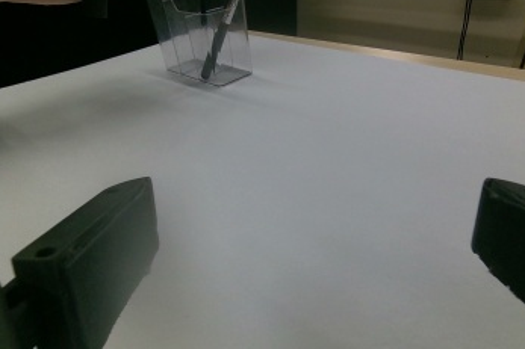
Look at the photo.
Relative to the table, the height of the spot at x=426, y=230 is 0mm.
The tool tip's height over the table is 78mm.
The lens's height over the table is 150mm.
